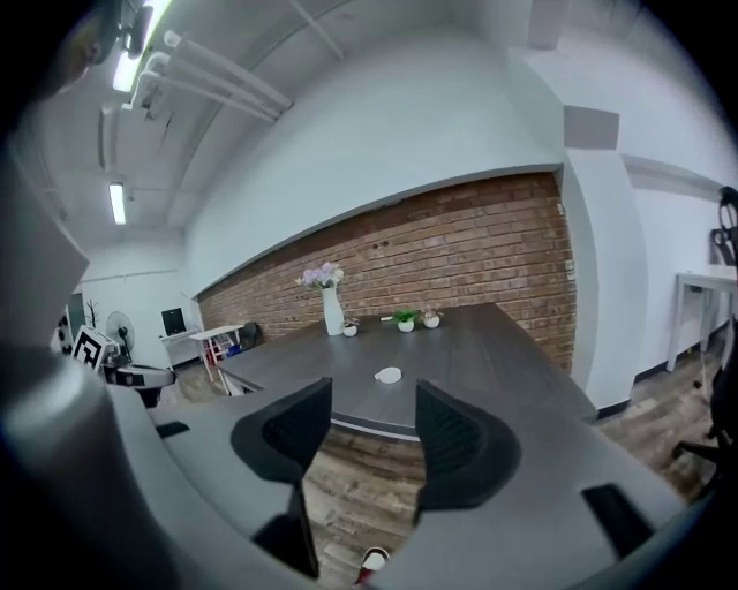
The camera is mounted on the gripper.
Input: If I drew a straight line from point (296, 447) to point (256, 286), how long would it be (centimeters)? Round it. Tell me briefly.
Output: The distance separating point (296, 447) and point (256, 286) is roughly 201 centimetres.
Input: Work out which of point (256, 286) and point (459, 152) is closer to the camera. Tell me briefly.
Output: In the depth comparison of point (256, 286) and point (459, 152), the closer one is point (459, 152).
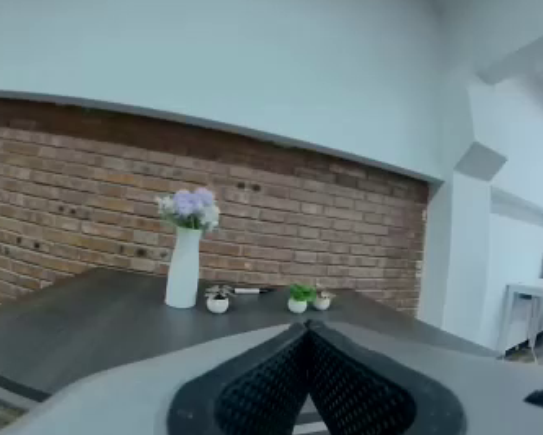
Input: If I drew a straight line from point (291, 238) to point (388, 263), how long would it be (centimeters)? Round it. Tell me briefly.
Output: The distance separating point (291, 238) and point (388, 263) is roughly 59 centimetres.
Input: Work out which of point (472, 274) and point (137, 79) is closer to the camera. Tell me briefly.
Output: In the depth comparison of point (472, 274) and point (137, 79), the closer one is point (137, 79).
